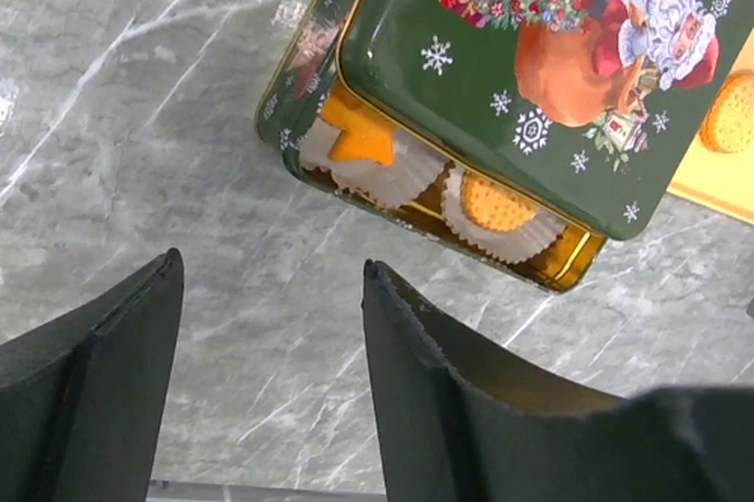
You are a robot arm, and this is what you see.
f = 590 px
Horizontally in the photo, is the path from the yellow tray at (738, 184) to the green lid at (557, 38) to the right or to the left?
A: right
B: left
B
Using the green lid at (557, 38) as the origin, is the yellow tray at (738, 184) up or down along the image's vertical axis?
A: up
B: down
B
The green lid at (557, 38) is staying where it is; to get the yellow tray at (738, 184) there, must it go farther from the camera or closer to it?
A: farther
B: closer
B
